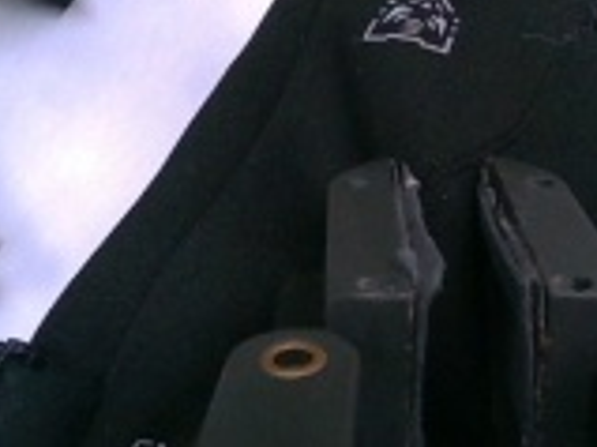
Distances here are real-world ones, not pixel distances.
Straight-line distance, pixel (591, 306) to pixel (54, 159): 17.5 cm.
Pixel (591, 351) has a depth from the camera of 7.7 cm.
In this image, the depth of pixel (591, 306) is roughly 7.6 cm.
The z-distance from the camera to pixel (35, 133) is 22.8 cm.
The depth of pixel (84, 118) is 22.8 cm.
